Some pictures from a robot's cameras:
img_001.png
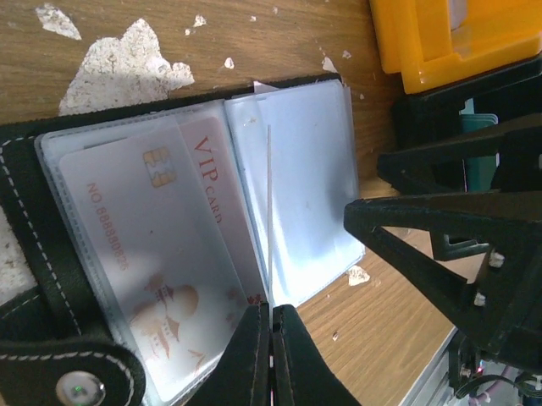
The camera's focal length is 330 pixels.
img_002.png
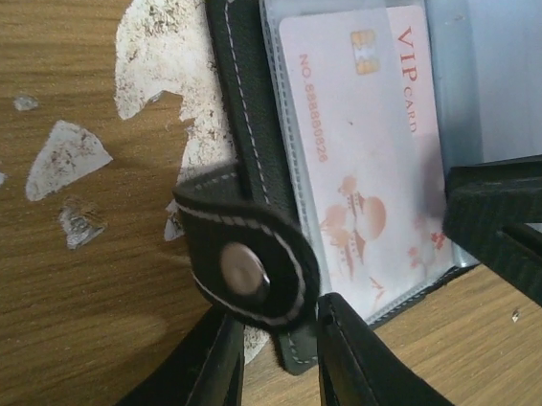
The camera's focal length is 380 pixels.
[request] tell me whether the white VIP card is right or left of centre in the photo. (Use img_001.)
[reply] Left.
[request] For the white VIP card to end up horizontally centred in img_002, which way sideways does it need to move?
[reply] Left.
